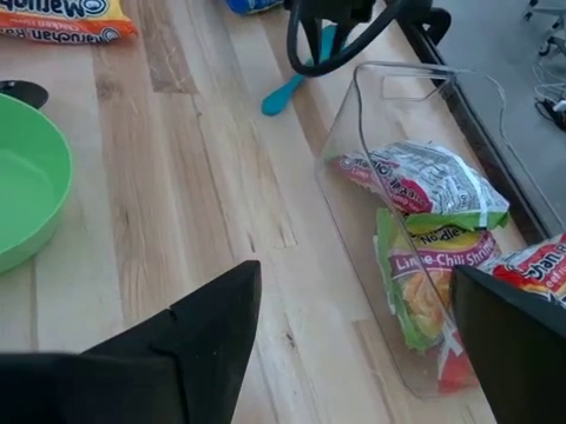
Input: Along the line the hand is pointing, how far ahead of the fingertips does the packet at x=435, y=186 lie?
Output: The packet at x=435, y=186 is 0.187 m ahead.
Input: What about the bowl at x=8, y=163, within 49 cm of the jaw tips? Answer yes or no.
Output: Yes
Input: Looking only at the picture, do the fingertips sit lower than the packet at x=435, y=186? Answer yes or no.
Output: Yes.
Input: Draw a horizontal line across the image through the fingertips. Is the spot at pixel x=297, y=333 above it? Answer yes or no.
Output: No.
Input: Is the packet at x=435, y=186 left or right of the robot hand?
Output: Right.
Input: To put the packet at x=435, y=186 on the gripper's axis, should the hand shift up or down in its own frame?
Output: Shift down.
